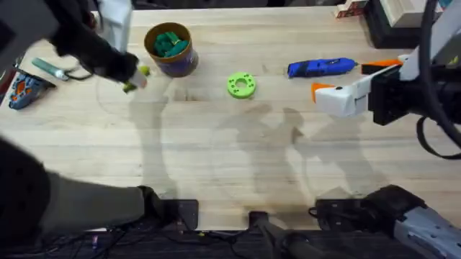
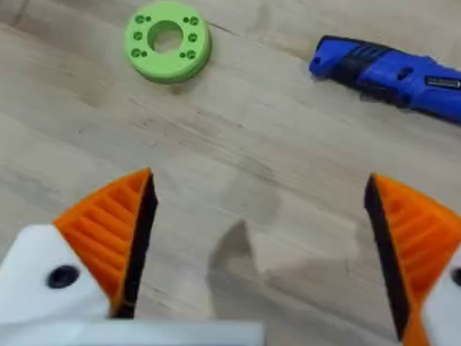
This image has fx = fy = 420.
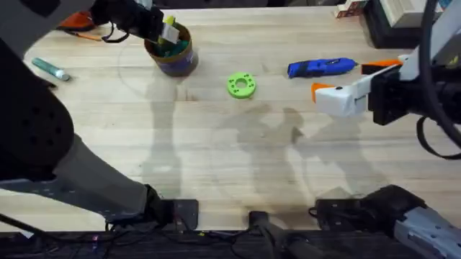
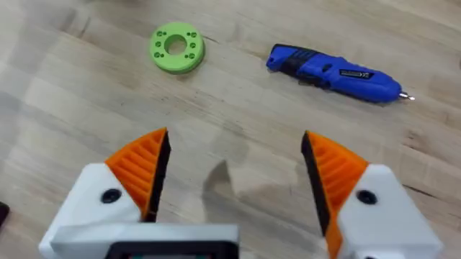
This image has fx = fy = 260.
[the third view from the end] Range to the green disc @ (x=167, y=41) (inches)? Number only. 17.8
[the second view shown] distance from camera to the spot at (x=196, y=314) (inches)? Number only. 15.8
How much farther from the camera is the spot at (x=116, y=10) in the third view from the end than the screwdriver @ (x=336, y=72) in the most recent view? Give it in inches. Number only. 3.0
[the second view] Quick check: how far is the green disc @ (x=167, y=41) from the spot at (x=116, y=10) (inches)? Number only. 2.9
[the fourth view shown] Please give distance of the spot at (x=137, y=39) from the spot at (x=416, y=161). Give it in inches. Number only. 19.5
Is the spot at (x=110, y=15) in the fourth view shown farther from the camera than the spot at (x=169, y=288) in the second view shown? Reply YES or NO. YES
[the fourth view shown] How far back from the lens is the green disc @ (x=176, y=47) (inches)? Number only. 17.7
